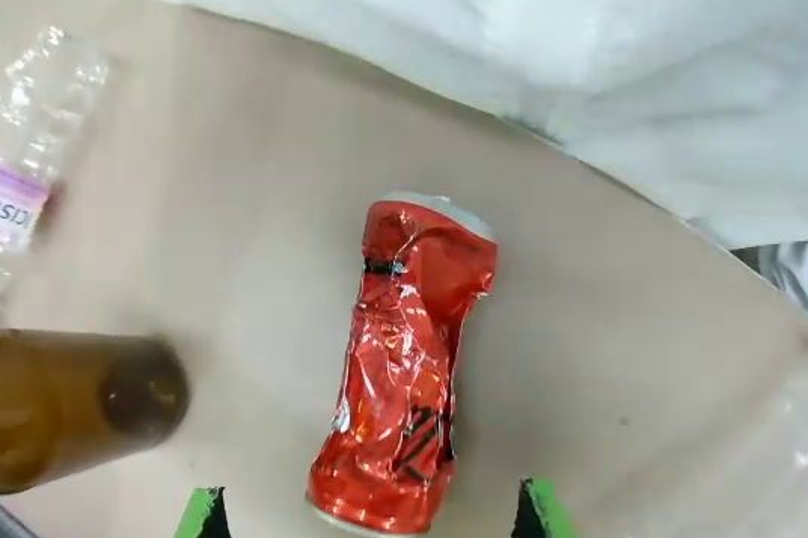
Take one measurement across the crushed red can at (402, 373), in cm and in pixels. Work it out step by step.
Actual span ≈ 12.6 cm
Edge pixels: (367, 532), (443, 197)
Apparent span = √((443 − 367)² + (532 − 197)²) = 344 px
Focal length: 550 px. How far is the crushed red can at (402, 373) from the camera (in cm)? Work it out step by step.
Distance = focal length × actual span ÷ apparent span = 550 × 12.6 ÷ 344 = 20.1 cm
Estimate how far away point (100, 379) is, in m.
0.181
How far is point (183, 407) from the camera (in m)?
0.246
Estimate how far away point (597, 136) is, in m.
0.208
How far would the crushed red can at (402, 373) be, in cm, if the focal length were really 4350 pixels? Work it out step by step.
Distance = focal length × actual span ÷ apparent span = 4350 × 12.6 ÷ 344 = 159.3 cm
